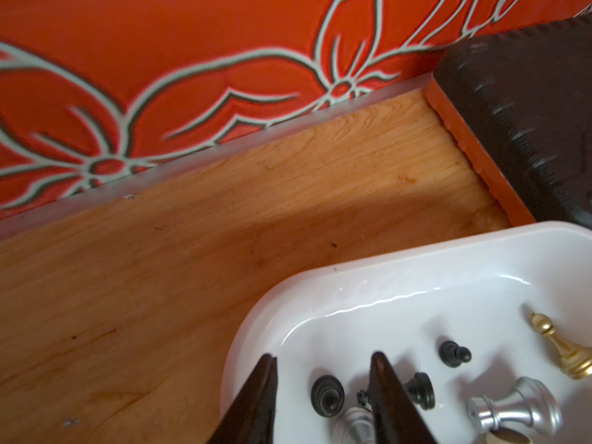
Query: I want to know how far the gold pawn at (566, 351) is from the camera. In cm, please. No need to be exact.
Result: 17 centimetres
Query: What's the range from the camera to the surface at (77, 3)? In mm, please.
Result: 157 millimetres
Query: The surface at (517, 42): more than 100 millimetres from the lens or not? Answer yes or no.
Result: Yes
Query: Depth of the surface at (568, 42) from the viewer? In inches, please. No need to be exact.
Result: 9 inches
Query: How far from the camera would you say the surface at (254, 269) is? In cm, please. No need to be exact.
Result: 21 centimetres
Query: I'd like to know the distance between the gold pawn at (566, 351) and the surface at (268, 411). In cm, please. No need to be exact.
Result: 21 centimetres
